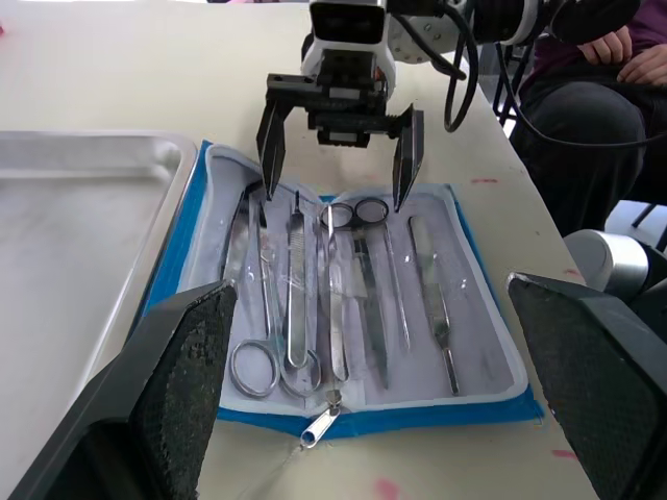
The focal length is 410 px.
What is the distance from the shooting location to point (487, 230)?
0.270 meters

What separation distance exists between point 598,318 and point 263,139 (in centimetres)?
21.4

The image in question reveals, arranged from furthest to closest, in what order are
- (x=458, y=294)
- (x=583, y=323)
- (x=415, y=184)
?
(x=415, y=184)
(x=458, y=294)
(x=583, y=323)

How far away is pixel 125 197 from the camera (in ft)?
0.952

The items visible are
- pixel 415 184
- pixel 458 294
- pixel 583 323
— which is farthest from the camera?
pixel 415 184

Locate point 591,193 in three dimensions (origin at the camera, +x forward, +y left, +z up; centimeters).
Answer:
(75.1, -47.5, 10.2)

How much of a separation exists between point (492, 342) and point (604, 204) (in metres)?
0.725

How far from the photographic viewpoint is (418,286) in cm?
23.6

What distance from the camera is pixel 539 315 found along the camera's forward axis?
0.291ft

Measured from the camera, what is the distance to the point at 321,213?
0.899 ft

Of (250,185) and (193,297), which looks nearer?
(193,297)

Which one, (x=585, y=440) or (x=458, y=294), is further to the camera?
(x=458, y=294)

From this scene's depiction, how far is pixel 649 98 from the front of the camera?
822mm

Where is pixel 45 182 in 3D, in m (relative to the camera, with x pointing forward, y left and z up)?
(0.303, 0.216, 0.049)

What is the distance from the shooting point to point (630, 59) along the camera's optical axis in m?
0.860

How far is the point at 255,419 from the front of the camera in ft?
0.534

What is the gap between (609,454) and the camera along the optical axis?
6.6 centimetres

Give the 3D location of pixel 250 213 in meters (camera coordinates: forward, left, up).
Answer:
(0.259, 0.053, 0.022)

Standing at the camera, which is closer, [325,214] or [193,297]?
[193,297]

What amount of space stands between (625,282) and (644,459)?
389 mm

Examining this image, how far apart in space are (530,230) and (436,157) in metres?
0.101

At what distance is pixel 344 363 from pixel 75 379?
129 mm

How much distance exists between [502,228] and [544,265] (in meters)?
0.038
